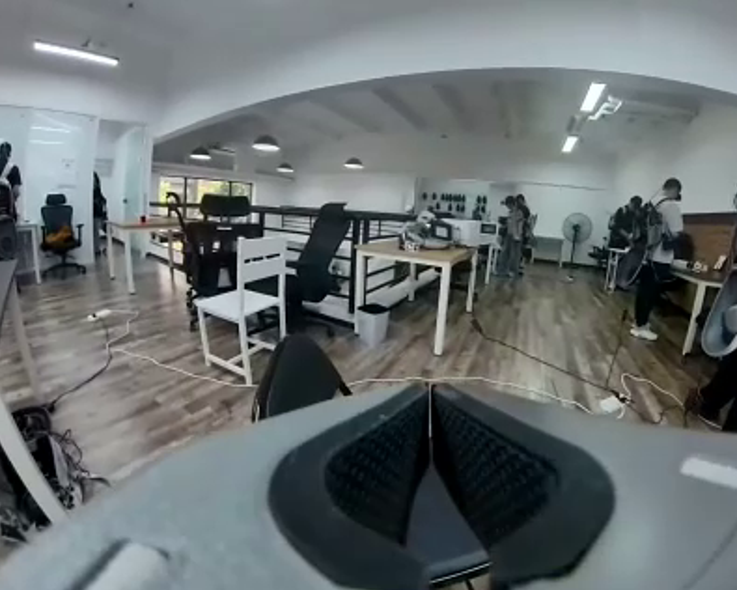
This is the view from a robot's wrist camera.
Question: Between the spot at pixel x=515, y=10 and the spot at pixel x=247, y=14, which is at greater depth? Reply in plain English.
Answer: The spot at pixel x=247, y=14 sits farther back.

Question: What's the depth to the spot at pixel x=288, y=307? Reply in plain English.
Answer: Around 2.36 m.

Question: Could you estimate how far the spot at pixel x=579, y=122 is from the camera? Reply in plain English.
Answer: Roughly 3.16 m.

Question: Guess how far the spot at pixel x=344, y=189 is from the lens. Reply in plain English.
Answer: Looks like 7.22 m.

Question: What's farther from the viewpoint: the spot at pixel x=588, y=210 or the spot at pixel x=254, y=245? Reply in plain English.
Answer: The spot at pixel x=588, y=210 is deeper.

